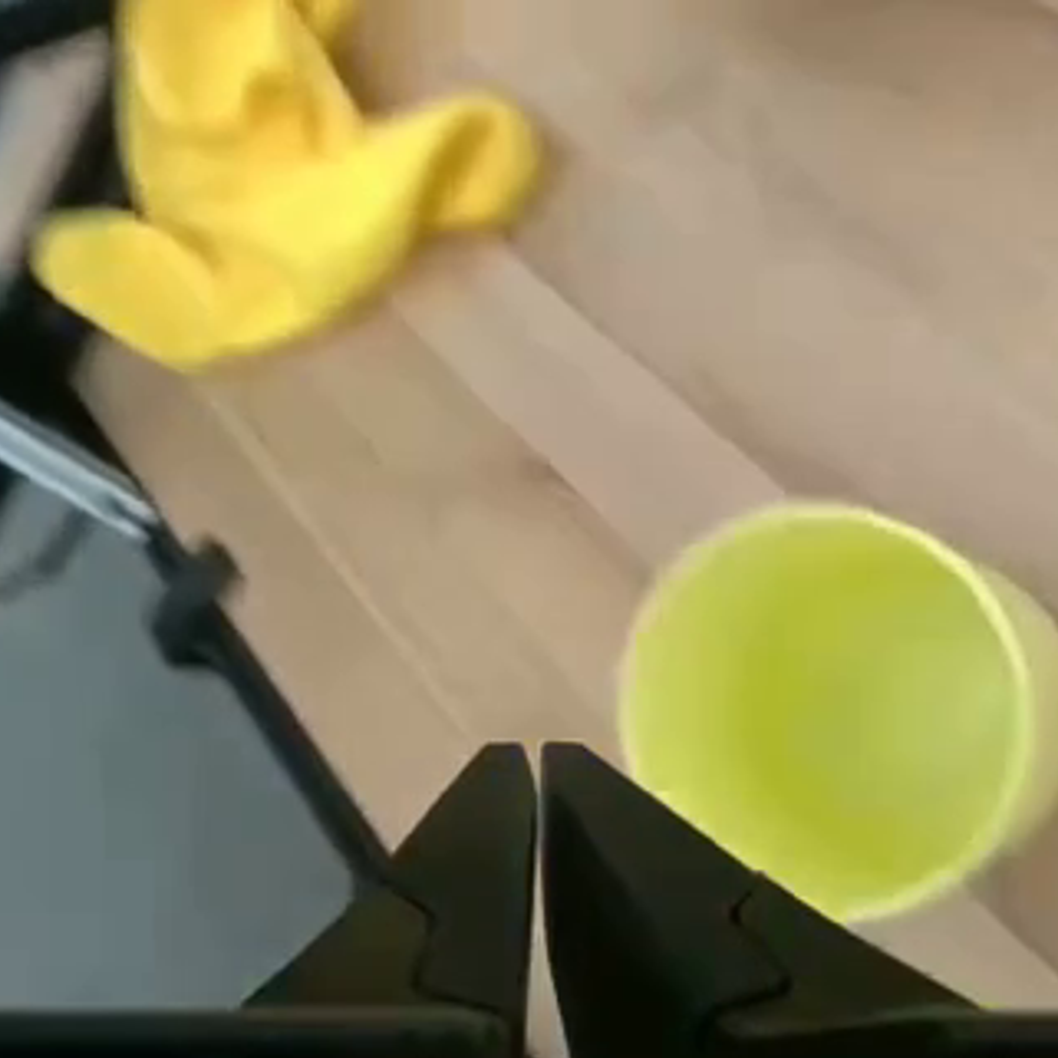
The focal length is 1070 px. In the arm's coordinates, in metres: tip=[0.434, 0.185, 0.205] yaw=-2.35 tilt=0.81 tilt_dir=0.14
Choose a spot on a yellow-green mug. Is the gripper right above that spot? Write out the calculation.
Yellow-green mug: pixel (852, 687)
Going straight down, the gripper lands at: (1021, 739)
Offset right in the picture: about -0.042 m
Offset up in the picture: about 0.014 m
Picture right, in the arm's axes = (cos(yaw), sin(yaw)) = (cos(-2.35), sin(-2.35)) = (-0.703, -0.711)
Picture up, in the arm's axes = (-sin(yaw), cos(yaw)) = (0.711, -0.703)
Move = offset right * picture right + offset up * picture up = -0.042 * (-0.703, -0.711) + 0.014 * (0.711, -0.703) = (0.039, 0.020) m
New position = tip + move = (0.434, 0.185) + (0.039, 0.020) = (0.473, 0.205) m
Length of the move = sqrt(0.039^2 + 0.020^2) = 0.044 m
Lined up (within 0.02 m)? 0.044 >= 0.02, so no
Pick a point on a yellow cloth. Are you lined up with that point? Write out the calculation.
Yellow cloth: pixel (294, 192)
Going straight down, the gripper lands at: (1021, 739)
Offset right in the picture: about -0.243 m
Offset up in the picture: about 0.209 m
Picture right, in the arm's axes = (cos(yaw), sin(yaw)) = (cos(-2.35), sin(-2.35)) = (-0.703, -0.711)
Picture up, in the arm's axes = (-sin(yaw), cos(yaw)) = (0.711, -0.703)
Move = offset right * picture right + offset up * picture up = -0.243 * (-0.703, -0.711) + 0.209 * (0.711, -0.703) = (0.319, 0.026) m
New position = tip + move = (0.434, 0.185) + (0.319, 0.026) = (0.753, 0.211) m
Length of the move = sqrt(0.319^2 + 0.026^2) = 0.320 m
Lined up (within 0.02 m)? 0.320 >= 0.02, so no
